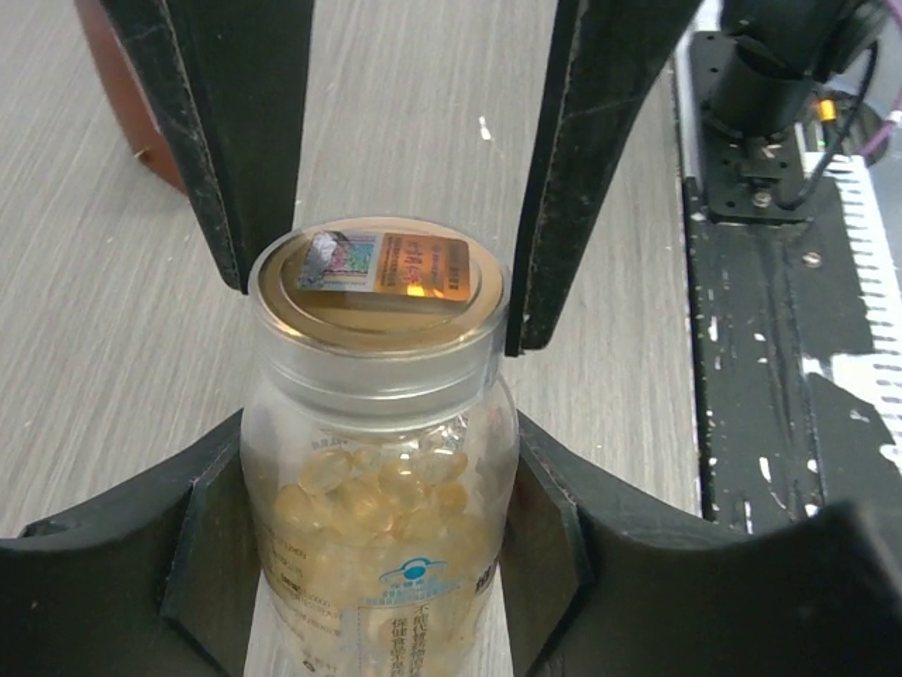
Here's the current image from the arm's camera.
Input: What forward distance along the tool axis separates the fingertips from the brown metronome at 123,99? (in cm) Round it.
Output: 35 cm
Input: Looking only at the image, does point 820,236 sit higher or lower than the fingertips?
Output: Higher
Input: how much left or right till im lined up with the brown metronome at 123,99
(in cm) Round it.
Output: Left by 19 cm
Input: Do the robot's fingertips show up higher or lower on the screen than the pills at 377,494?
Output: Higher
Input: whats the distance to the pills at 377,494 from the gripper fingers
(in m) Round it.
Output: 0.06 m
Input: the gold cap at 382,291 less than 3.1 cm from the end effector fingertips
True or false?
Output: False
